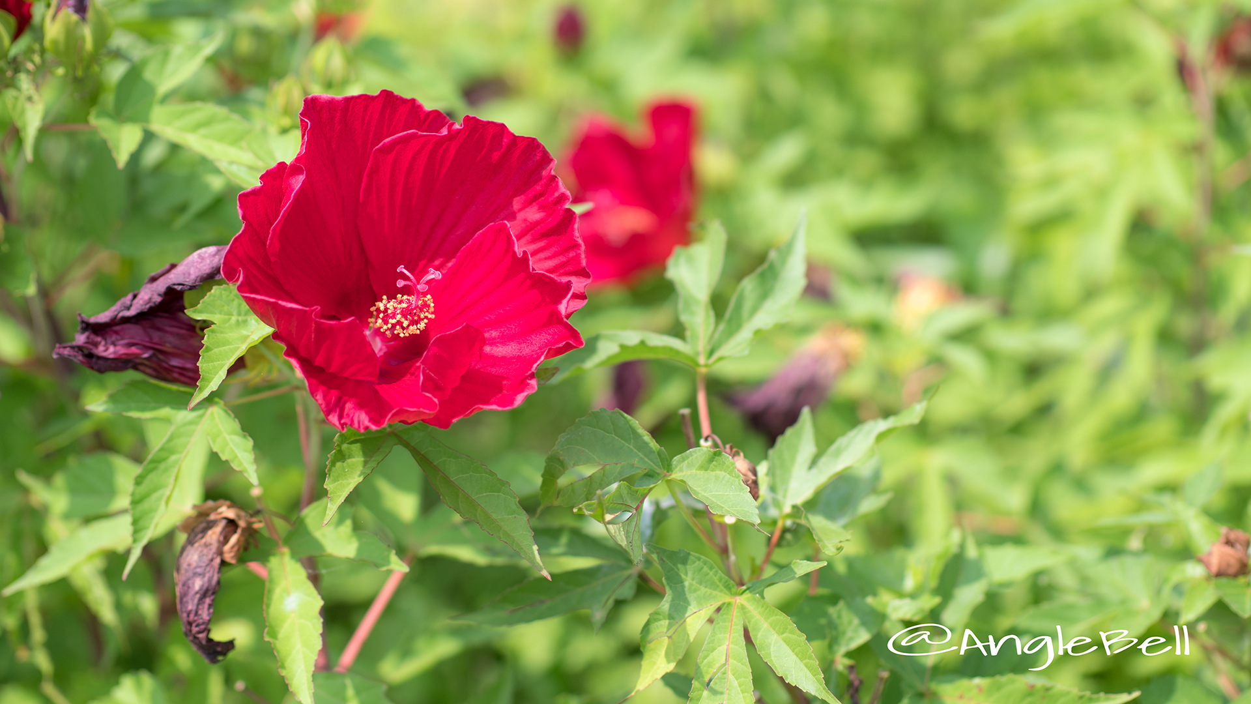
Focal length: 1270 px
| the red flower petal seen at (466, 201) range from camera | 50.1cm. |
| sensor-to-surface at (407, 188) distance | 49.2cm. |
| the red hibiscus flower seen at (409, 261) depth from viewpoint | 51.3cm. |
